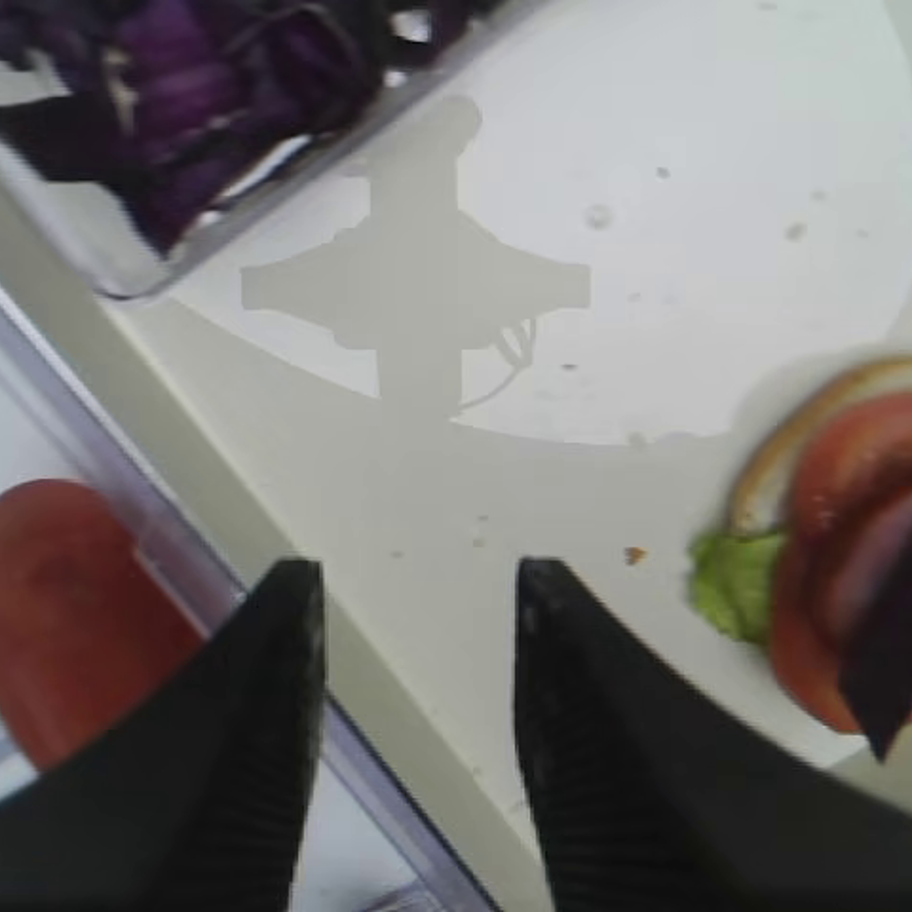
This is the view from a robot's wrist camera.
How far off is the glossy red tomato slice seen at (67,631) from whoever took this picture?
20.5cm.

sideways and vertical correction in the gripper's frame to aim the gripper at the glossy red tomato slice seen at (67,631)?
Left: 7.6cm, then down: 4.9cm.

